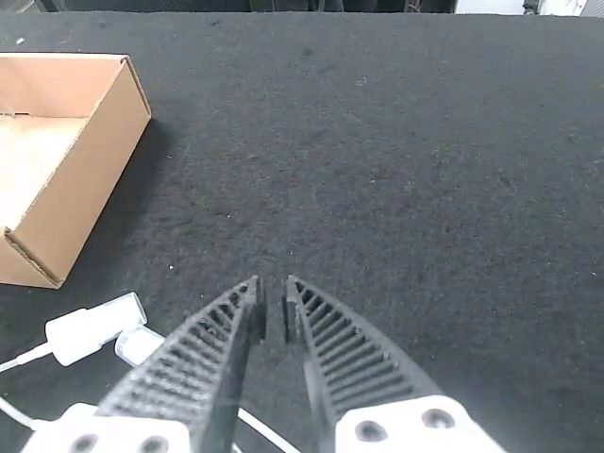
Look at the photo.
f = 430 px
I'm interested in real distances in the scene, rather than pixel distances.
need distance point (212, 316) to point (201, 201)
22.4 cm
Tell me the distance between point (543, 123) and point (517, 92).
4.1 cm
closer one? point (543, 123) / point (194, 260)
point (194, 260)
How far away does point (378, 77) sit from the point where this was shot?
40.4 cm
Roughly how much farther back than point (212, 316) is point (517, 92)?
26.0 cm
Point (294, 287) and point (201, 201): which one is nearer to the camera?
point (294, 287)
Measure the straight-line distance from point (378, 77) to point (294, 287).
32.8 cm
